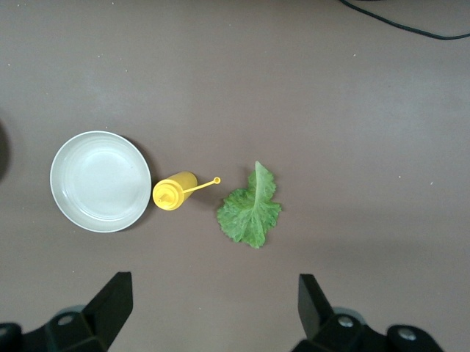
[request] Compute the distance along the gripper's forward axis from the finger tips to the yellow squeeze bottle. Answer in mm.
[reply] 253
[request] Need the left-right offset of the green lettuce leaf wrt the fingertips. Answer in mm. Positive means left.
[reply] -34
[request] What forward distance along the approach axis separates the fingertips from the green lettuce leaf? Answer in mm.
[reply] 376
[request] Are you pointing at the yellow squeeze bottle closely enough that the miss is under 40 millimeters?
[reply] no
